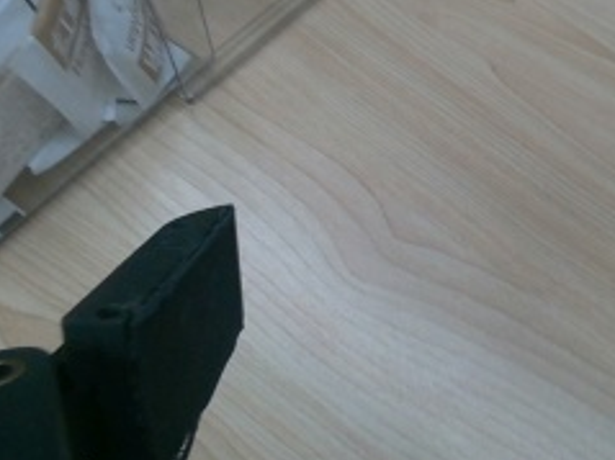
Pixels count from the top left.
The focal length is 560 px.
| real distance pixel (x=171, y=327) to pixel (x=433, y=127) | 21.0 cm |
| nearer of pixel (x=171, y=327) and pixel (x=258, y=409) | pixel (x=171, y=327) |
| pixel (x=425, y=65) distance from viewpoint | 27.7 cm |
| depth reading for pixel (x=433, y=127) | 26.1 cm |
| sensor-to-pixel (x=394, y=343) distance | 21.9 cm |
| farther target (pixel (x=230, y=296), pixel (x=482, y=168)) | pixel (x=482, y=168) |
